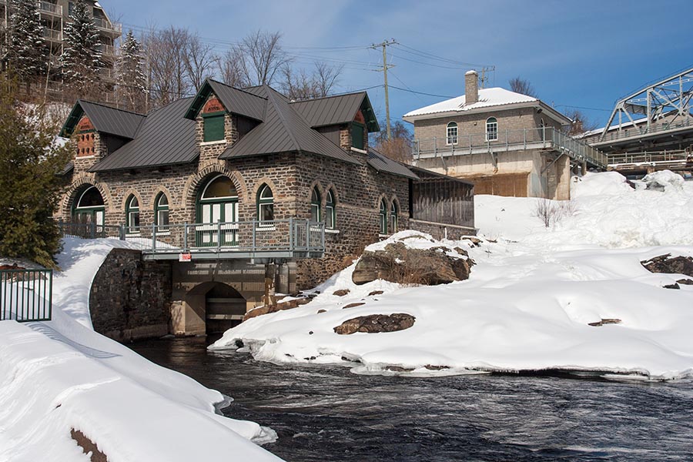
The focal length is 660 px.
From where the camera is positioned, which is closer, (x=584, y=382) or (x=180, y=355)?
(x=584, y=382)

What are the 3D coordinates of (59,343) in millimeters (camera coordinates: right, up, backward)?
(-4569, -1797, -10445)

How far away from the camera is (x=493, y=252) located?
1131 inches

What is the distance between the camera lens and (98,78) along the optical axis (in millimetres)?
54406

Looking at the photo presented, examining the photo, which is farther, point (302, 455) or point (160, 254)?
point (160, 254)

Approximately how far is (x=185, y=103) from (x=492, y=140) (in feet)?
71.2

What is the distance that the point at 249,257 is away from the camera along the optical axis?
70.4 ft

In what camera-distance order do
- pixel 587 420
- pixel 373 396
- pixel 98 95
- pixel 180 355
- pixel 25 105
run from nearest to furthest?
pixel 587 420, pixel 373 396, pixel 180 355, pixel 25 105, pixel 98 95

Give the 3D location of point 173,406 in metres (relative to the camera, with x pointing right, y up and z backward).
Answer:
(-1.86, -1.88, -7.04)

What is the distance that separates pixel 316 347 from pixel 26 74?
42.8 meters

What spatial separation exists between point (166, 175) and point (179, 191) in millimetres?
970

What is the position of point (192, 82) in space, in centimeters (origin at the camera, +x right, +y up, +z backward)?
(-1226, 1183, -5234)

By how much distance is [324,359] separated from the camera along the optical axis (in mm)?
17453

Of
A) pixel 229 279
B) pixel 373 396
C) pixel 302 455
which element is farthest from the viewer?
pixel 229 279

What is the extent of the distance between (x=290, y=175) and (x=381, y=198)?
6.31m

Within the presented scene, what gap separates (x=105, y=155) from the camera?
28797 millimetres

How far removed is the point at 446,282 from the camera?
2353 centimetres

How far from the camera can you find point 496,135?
44.3m

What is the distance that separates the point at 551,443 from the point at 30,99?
154 feet

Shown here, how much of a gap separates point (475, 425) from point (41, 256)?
14.9m

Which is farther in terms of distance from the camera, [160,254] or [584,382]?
[160,254]

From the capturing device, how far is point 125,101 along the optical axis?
5241cm

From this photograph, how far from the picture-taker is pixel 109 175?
28062 millimetres
